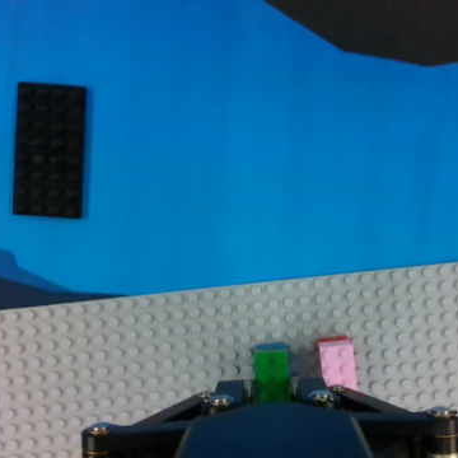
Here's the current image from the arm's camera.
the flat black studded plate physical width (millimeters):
34
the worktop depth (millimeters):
290
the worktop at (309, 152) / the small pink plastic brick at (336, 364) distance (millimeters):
106
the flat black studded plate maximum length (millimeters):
64
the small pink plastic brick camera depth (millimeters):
279
